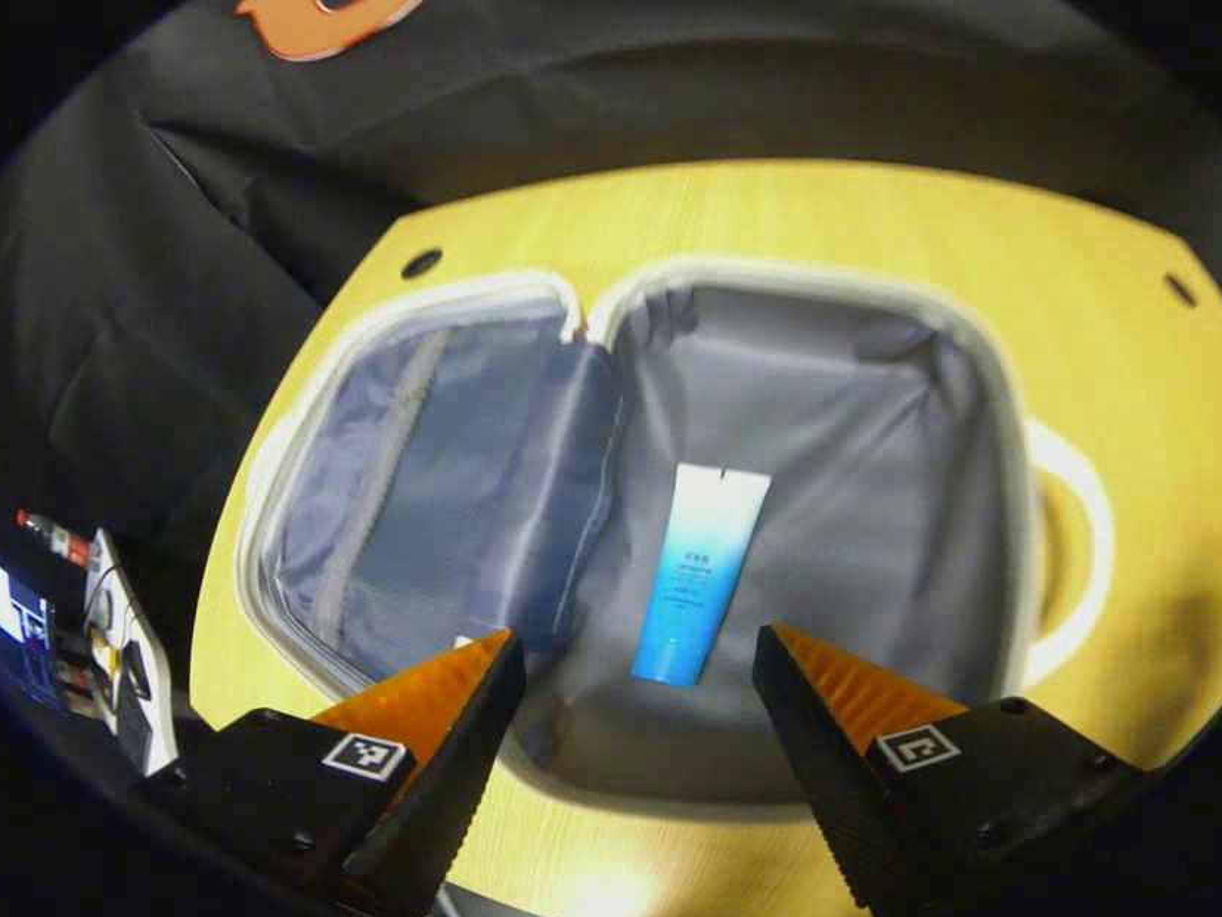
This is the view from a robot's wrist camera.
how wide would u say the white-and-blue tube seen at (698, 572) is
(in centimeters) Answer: 3.8 cm
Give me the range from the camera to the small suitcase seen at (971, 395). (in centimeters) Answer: 19.4 cm
